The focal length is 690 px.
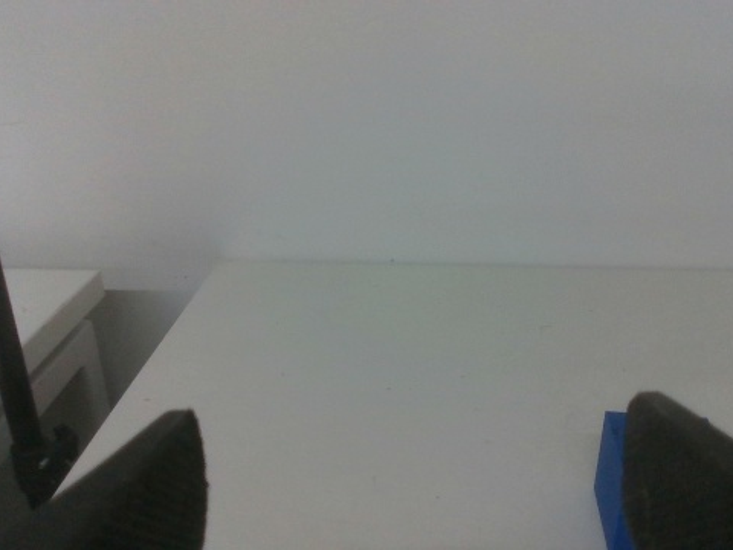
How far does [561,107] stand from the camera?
0.575 meters

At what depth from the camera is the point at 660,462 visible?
10.2 cm

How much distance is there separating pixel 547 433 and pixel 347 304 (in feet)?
0.728

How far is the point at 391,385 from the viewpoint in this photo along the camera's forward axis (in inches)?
18.73

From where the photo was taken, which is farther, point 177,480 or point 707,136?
point 707,136

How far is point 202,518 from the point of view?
0.386 feet

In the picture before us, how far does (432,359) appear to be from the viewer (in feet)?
1.655

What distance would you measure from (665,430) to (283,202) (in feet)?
1.835

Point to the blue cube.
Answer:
[611,482]

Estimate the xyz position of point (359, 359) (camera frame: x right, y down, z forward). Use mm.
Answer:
(-5, 62, 508)

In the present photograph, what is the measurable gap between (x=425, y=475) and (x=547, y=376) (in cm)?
13.4

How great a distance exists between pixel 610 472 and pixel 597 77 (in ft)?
1.125

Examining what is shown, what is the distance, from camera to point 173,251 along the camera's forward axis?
2.209 feet

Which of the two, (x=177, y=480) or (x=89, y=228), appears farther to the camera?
(x=89, y=228)

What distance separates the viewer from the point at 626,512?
0.384ft

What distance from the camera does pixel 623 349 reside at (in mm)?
509

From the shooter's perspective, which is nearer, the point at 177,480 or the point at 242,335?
the point at 177,480

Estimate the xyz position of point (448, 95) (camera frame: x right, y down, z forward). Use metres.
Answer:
(0.069, -0.151, 0.580)
